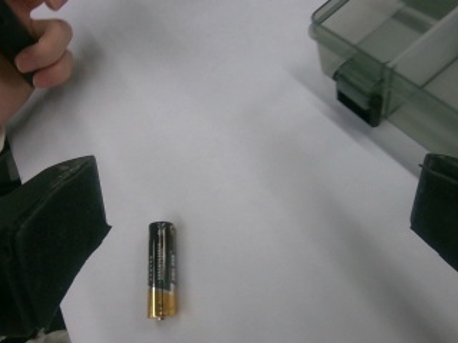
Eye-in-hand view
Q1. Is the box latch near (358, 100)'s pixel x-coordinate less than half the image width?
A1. No

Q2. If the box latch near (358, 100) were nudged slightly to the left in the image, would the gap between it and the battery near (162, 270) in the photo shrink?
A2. Yes

